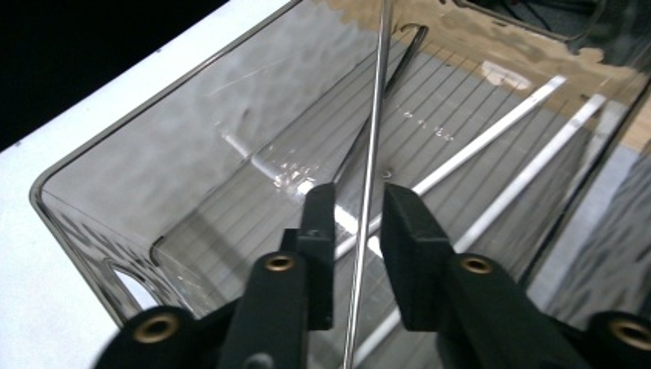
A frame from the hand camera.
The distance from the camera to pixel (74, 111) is 257 mm.
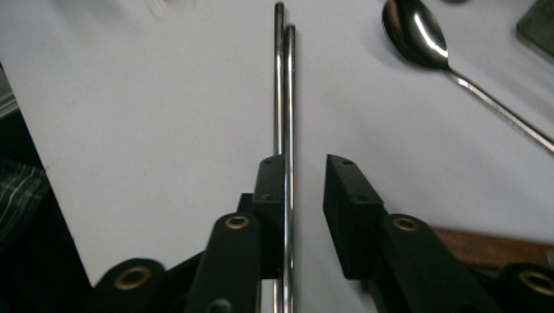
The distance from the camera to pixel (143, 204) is 153 mm.
